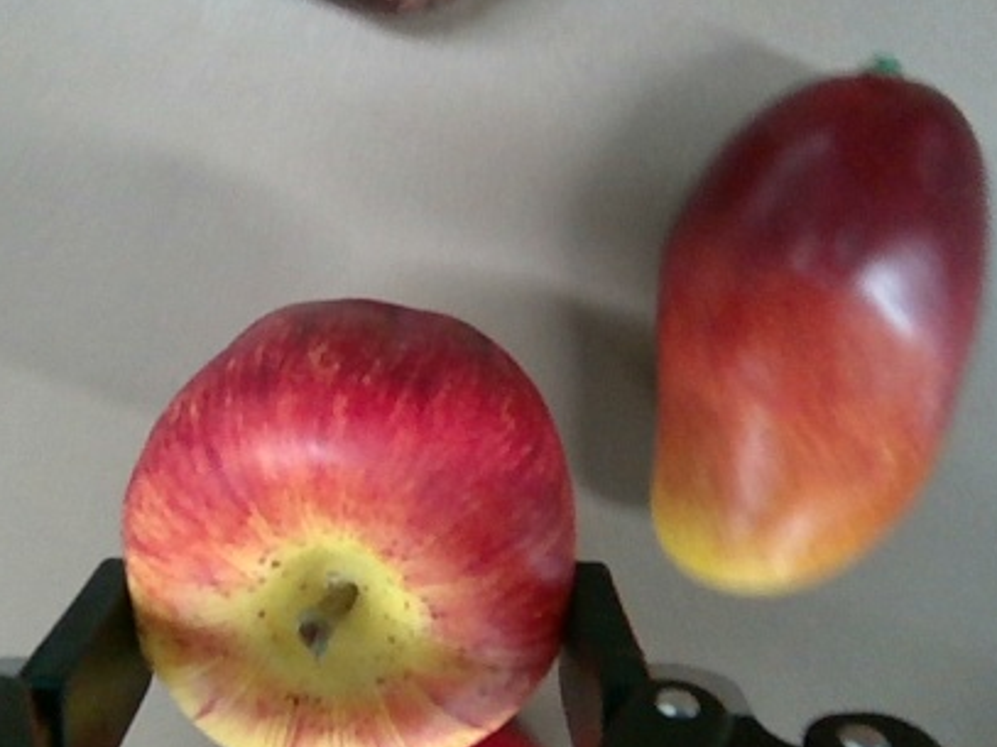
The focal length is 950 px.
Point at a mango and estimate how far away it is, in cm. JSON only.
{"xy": [819, 334], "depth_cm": 18.9}
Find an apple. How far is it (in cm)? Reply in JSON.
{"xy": [349, 522], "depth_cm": 13.0}
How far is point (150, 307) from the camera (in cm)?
26.0
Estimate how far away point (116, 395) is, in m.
0.266
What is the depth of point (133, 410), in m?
0.266
